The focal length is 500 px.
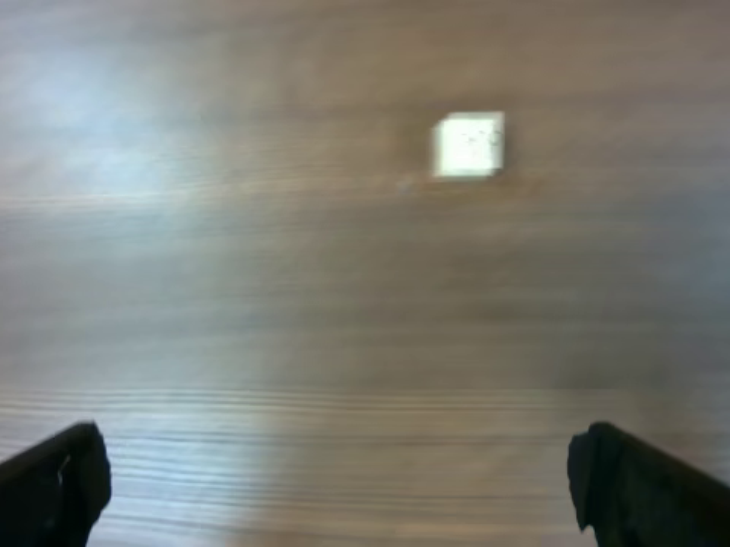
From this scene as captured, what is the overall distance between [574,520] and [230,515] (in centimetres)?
23.5

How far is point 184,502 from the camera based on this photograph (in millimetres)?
342

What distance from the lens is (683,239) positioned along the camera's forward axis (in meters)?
0.30

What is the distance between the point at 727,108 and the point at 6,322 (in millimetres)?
474

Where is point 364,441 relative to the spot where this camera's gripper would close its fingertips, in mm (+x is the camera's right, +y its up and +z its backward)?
(4, -78, -235)

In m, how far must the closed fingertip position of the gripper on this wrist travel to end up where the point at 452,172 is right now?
0.21

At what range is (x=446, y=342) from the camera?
31.7 centimetres

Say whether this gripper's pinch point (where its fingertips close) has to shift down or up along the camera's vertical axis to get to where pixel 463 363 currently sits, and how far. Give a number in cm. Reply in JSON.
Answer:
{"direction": "down", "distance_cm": 2.4}

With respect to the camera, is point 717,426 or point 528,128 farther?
point 717,426

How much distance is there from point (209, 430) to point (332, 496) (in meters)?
0.10

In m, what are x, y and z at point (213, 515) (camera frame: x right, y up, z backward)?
(-0.107, -0.172, -0.343)

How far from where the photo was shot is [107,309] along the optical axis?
0.32 m

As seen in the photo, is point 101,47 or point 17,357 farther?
point 17,357

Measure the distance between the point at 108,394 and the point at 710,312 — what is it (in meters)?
0.39

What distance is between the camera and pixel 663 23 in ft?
0.93

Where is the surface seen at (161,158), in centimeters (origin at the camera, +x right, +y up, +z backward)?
(-12.8, 7.2, -30.5)

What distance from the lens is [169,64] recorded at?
29.6 centimetres

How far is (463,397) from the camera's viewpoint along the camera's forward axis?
32.3 centimetres

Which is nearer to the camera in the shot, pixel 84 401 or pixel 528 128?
pixel 528 128

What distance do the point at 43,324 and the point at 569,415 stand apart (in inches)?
13.98

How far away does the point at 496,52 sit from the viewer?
0.29m

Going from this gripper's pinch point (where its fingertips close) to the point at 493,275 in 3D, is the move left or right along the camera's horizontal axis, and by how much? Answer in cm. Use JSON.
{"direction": "right", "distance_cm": 8.4}

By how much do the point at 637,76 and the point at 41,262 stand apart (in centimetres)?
38.9

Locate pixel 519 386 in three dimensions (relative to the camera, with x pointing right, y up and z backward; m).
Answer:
(0.099, -0.073, -0.320)

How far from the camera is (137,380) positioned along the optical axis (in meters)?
0.33
